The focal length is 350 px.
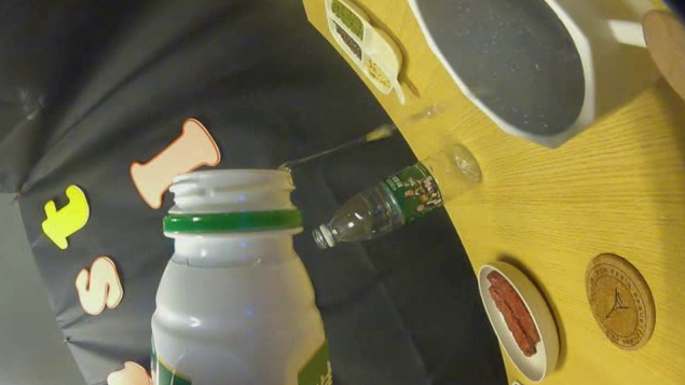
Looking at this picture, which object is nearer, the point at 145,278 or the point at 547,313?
the point at 547,313

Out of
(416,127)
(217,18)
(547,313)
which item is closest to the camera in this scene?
(547,313)

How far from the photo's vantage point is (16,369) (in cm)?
76.2

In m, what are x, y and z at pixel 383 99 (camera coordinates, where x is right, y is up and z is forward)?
(0.074, 0.177, 0.573)

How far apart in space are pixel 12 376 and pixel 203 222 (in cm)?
159.9

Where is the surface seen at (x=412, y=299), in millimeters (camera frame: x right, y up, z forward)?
(157, -247, 707)

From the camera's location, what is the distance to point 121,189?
85.1 cm

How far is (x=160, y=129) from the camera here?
829mm

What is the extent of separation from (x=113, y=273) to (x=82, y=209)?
256 mm

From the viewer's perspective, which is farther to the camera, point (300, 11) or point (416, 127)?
point (300, 11)

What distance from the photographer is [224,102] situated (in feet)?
2.650

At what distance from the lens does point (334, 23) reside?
0.485 m

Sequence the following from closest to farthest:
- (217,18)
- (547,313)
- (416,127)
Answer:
(547,313), (416,127), (217,18)

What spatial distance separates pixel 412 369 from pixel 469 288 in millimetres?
237

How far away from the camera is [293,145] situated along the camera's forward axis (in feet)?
2.577

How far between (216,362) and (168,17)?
84.7 cm

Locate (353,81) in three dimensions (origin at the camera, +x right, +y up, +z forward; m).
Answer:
(0.036, 0.285, 0.763)

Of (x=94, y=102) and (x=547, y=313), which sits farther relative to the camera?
(x=94, y=102)

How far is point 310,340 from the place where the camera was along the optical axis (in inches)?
3.38

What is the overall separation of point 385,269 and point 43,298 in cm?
125.4

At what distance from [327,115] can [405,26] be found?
0.433m

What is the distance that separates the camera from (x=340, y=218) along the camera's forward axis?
0.401 metres

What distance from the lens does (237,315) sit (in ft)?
0.253
